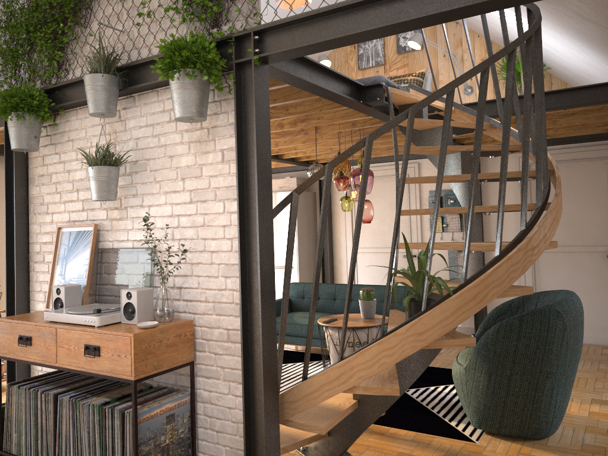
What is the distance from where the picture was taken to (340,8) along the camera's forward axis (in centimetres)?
247

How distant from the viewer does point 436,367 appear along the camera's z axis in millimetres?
5355

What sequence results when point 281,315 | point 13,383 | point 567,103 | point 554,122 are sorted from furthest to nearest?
point 554,122, point 567,103, point 13,383, point 281,315

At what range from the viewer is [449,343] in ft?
8.61

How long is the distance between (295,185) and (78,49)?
14.4 feet

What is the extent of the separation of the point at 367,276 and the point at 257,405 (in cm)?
502

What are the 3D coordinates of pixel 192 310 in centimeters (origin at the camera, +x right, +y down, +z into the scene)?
(-64, 61, 305)

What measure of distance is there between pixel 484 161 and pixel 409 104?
116 inches

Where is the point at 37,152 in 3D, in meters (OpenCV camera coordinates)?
(-1.97, -0.39, 3.88)

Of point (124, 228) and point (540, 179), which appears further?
point (124, 228)

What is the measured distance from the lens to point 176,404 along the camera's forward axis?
289 cm

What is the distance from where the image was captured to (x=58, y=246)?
143 inches

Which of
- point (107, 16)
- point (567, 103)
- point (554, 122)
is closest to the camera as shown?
point (107, 16)

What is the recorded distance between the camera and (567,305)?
3.43 m

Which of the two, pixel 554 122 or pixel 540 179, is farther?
pixel 554 122

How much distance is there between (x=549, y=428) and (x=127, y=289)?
9.28ft

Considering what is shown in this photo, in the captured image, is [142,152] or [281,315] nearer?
[281,315]

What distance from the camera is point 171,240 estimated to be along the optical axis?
3149 mm

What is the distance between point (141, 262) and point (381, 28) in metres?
1.99

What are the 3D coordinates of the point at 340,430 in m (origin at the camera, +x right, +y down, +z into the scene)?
(0.22, 1.37, 3.20)

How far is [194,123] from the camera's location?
3.06 meters

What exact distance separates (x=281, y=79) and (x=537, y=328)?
2250 millimetres

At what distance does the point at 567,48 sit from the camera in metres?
4.57
